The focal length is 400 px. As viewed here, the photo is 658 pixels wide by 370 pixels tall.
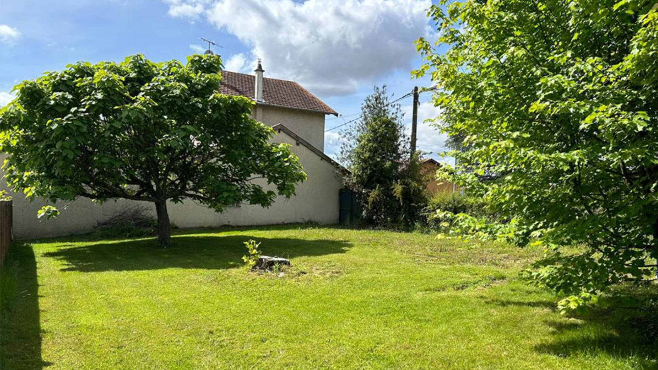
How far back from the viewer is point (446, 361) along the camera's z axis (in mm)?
3852

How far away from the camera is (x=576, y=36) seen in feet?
12.7

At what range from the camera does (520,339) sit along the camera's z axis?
433 centimetres

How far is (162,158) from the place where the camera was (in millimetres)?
9367

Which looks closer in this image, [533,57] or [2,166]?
[533,57]

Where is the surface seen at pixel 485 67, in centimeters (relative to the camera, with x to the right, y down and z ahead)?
(181, -135, 461)

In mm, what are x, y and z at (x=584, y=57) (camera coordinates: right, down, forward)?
(2710, -1356, 4234)

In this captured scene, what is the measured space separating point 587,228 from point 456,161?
2590mm

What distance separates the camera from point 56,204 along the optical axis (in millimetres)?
13680

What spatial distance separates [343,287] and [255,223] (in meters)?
12.1

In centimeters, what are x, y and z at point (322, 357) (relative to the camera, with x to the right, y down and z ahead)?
(-7, 171, 397)

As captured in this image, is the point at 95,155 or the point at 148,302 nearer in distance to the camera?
the point at 148,302

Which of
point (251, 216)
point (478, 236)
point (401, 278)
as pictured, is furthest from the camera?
point (251, 216)

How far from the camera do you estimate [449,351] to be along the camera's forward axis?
4066 mm

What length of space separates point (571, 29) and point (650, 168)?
5.26 ft

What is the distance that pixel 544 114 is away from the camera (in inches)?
157

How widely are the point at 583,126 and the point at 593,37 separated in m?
1.52

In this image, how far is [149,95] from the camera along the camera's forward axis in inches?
375

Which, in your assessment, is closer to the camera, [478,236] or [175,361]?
[175,361]

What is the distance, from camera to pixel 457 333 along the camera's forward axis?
4555mm

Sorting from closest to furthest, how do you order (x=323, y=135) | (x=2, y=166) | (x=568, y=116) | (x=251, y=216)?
(x=568, y=116), (x=2, y=166), (x=251, y=216), (x=323, y=135)

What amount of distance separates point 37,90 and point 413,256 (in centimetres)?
933

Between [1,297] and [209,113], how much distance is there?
620cm
